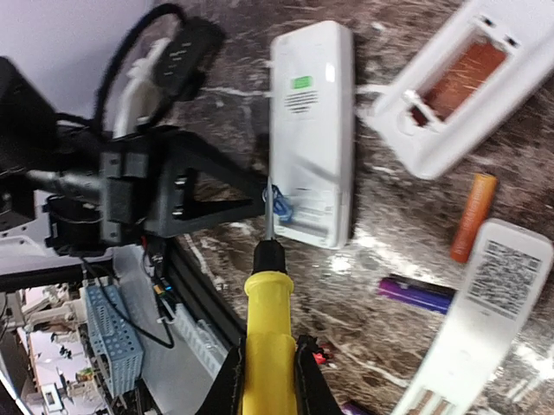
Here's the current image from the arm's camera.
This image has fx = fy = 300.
Depth of the spot at (148, 19) from the viewer in inches? Reply in plain English. Answer: Estimated at 5.0 inches.
distance from the spot at (217, 19) to the spot at (148, 19) in inches? Reply in plain English. Answer: Approximately 6.4 inches.
Which of the spot at (32, 341) and the spot at (299, 235) is at the greater distance from the camera? Reply in plain English. Answer: That would be the spot at (32, 341).
